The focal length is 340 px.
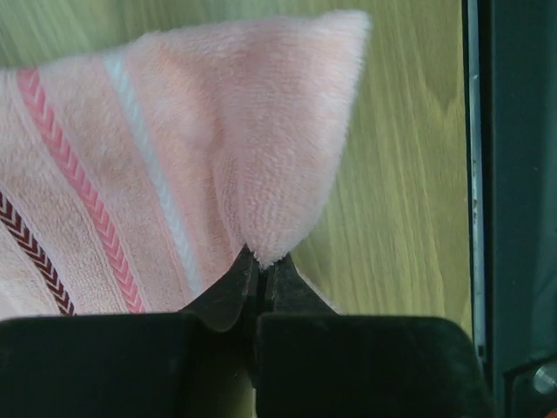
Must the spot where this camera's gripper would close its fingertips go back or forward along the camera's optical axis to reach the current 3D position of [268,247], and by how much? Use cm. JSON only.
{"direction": "back", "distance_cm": 1.9}

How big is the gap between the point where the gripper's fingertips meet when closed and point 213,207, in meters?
0.04

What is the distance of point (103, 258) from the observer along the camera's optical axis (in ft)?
0.52

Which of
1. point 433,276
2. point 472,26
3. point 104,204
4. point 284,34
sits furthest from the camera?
point 433,276

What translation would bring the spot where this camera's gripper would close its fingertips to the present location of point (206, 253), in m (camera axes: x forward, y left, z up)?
(0.025, 0.032, -0.004)

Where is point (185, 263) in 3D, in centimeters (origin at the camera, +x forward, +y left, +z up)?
(17.3, 4.8, -2.5)

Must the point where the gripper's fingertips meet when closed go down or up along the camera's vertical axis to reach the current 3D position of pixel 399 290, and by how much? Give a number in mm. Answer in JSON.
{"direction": "down", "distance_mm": 36}

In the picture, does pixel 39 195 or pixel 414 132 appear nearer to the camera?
pixel 39 195

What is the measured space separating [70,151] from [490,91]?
236mm

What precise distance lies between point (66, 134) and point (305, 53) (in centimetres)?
10.2

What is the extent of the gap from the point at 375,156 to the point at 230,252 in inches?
3.94

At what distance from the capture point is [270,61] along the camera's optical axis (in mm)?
131

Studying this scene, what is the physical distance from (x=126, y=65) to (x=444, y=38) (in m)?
0.17

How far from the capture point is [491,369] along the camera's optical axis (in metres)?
0.28

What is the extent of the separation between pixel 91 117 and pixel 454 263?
0.776 feet

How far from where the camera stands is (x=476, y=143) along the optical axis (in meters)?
0.22

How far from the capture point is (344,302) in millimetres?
220

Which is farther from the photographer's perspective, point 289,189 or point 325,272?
point 325,272

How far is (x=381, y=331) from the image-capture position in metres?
0.03

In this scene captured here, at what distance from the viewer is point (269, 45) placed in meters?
0.13

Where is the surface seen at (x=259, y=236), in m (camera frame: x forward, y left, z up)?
(0.133, 0.008, -0.009)

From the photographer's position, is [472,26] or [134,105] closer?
[134,105]

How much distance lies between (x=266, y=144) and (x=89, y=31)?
91mm

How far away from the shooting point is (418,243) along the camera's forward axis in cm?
22.5

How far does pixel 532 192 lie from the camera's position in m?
0.24

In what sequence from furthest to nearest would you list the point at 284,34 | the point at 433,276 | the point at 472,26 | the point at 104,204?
the point at 433,276
the point at 472,26
the point at 104,204
the point at 284,34

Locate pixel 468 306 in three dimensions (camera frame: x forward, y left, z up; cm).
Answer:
(25.5, -14.2, -6.9)
